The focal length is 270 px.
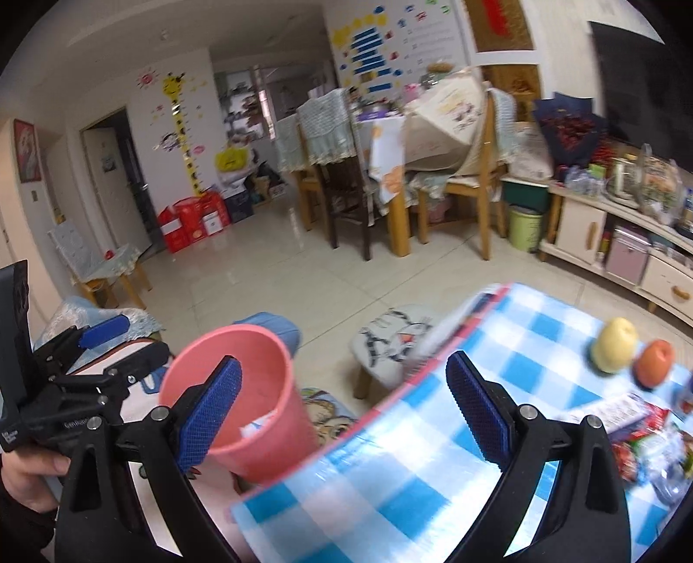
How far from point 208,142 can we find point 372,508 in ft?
11.217

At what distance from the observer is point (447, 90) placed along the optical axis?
2.903 ft

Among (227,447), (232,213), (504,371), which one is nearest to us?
(227,447)

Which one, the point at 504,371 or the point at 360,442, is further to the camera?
the point at 504,371

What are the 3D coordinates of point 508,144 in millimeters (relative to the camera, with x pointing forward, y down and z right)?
(1044, -699, 829)

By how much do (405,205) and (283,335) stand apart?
1113 millimetres

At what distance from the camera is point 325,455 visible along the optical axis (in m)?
0.252

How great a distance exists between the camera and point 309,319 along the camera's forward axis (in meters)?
1.198

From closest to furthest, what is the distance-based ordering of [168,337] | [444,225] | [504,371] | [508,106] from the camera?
1. [504,371]
2. [508,106]
3. [168,337]
4. [444,225]

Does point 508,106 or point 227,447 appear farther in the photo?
point 508,106

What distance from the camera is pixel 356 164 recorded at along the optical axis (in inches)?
48.14

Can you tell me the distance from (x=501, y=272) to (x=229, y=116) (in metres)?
4.012

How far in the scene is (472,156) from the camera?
3.554ft

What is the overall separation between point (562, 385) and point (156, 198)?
343.1 centimetres

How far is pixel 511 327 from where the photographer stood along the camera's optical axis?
363 millimetres

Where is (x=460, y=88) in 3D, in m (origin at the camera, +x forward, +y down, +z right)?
(0.871, -0.851, 0.504)

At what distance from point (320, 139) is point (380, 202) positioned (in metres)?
0.457

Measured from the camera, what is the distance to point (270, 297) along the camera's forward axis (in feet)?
4.629

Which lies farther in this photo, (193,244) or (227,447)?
(193,244)

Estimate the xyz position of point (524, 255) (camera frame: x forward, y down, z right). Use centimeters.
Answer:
(128.9, -14.9, 102.4)

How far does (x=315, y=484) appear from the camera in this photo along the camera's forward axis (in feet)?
0.737

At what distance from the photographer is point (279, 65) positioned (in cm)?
321.5

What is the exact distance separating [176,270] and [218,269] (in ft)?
1.937
